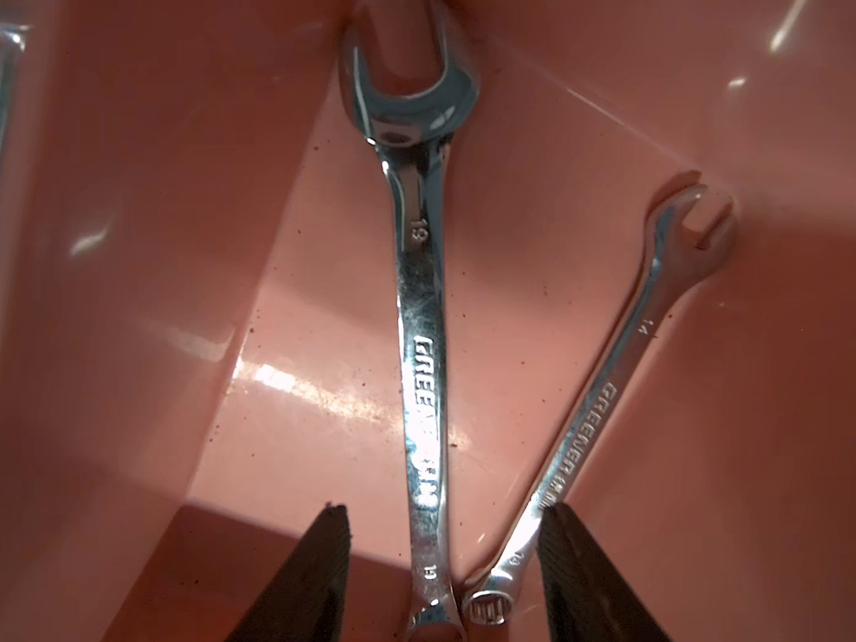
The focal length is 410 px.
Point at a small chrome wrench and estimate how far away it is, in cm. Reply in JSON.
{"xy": [682, 261], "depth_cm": 13.7}
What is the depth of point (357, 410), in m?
0.145
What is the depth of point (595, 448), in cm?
15.7
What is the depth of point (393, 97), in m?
0.112
